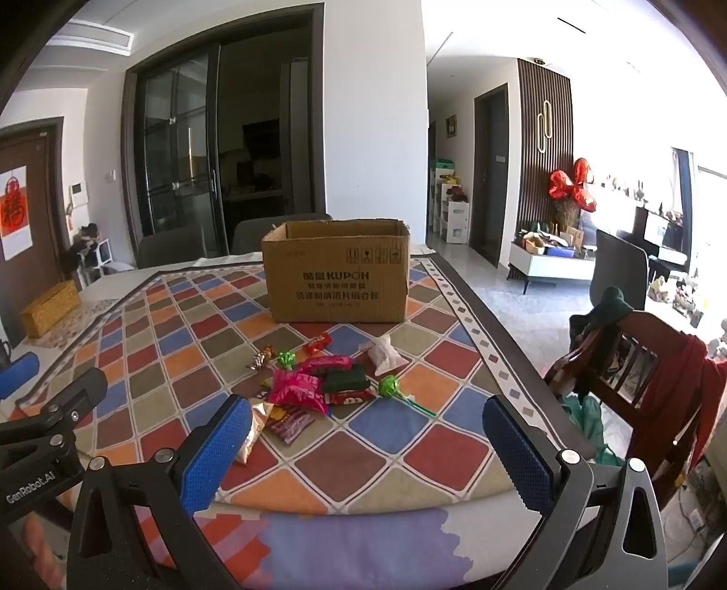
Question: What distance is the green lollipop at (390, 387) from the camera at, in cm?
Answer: approx. 31.1 cm

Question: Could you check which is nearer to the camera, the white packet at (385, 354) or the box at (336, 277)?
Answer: the white packet

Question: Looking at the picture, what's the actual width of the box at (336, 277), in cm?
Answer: approx. 22.7 cm

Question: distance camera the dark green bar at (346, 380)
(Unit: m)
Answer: approx. 0.299 m

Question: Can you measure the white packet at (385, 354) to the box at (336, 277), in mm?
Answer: approx. 147 mm

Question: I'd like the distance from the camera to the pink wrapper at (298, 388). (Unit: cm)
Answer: approx. 29.2 cm

